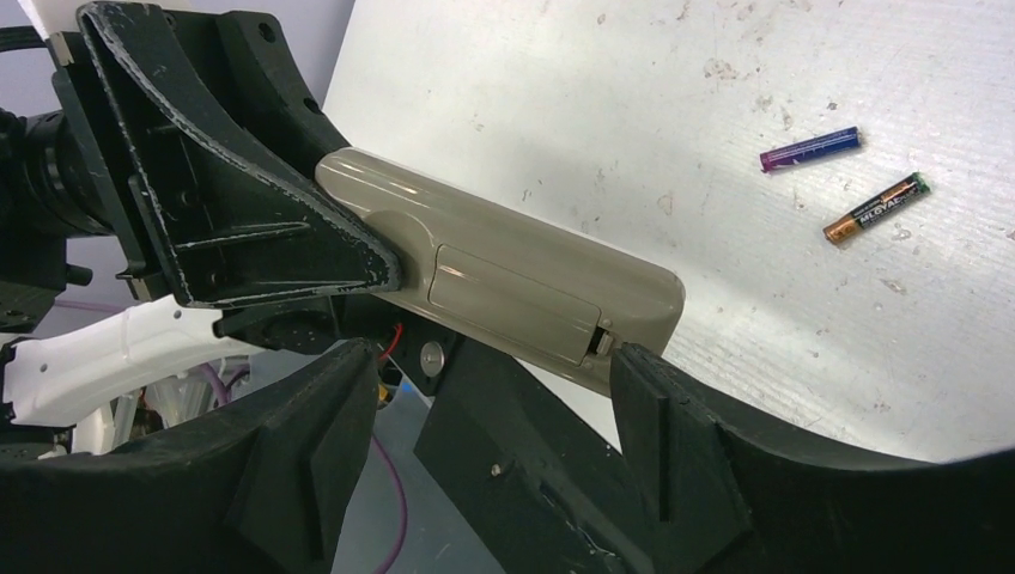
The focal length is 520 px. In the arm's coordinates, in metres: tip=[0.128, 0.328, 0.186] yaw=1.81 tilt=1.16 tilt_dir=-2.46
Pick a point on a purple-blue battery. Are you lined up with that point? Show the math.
Purple-blue battery: pixel (837, 142)
Spot straight below the gripper: (544, 348)
Offset right in the image ≈ 0.056 m
Offset up in the image ≈ 0.095 m
Image right, in the arm's axes = (cos(yaw), sin(yaw)) = (cos(1.81), sin(1.81)) = (-0.237, 0.972)
Image up, in the arm's axes = (-sin(yaw), cos(yaw)) = (-0.972, -0.237)
Move = offset right × image right + offset up × image up = 0.056 × (-0.237, 0.972) + 0.095 × (-0.972, -0.237) = (-0.106, 0.032) m
New position = tip + move = (0.128, 0.328) + (-0.106, 0.032) = (0.022, 0.360) m
Distance to move = √((-0.106)² + 0.032²) = 0.111 m
Lined up (within 0.02 m)? 0.111 ≥ 0.02, so no
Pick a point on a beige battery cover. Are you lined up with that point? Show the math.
Beige battery cover: pixel (512, 280)
Spot straight below the gripper: (544, 348)
Offset right in the image ≈ -0.003 m
Offset up in the image ≈ 0.021 m
Image right, in the arm's axes = (cos(yaw), sin(yaw)) = (cos(1.81), sin(1.81)) = (-0.237, 0.972)
Image up, in the arm's axes = (-sin(yaw), cos(yaw)) = (-0.972, -0.237)
Move = offset right × image right + offset up × image up = -0.003 × (-0.237, 0.972) + 0.021 × (-0.972, -0.237) = (-0.020, -0.008) m
New position = tip + move = (0.128, 0.328) + (-0.020, -0.008) = (0.108, 0.320) m
Distance to move = √((-0.020)² + (-0.008)²) = 0.022 m
Lined up (within 0.02 m)? 0.022 ≥ 0.02, so no
